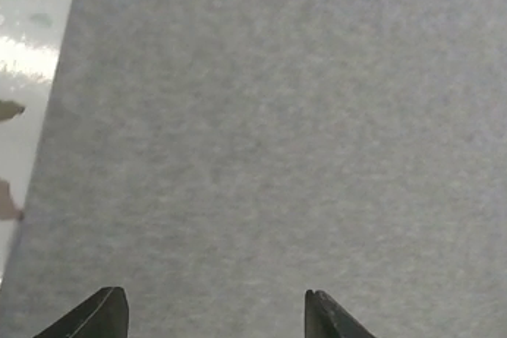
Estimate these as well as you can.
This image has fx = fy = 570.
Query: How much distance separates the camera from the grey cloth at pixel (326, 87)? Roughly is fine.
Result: About 313 millimetres.
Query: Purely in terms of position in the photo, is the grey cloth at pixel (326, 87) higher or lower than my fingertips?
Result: Higher.
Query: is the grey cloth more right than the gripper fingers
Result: yes
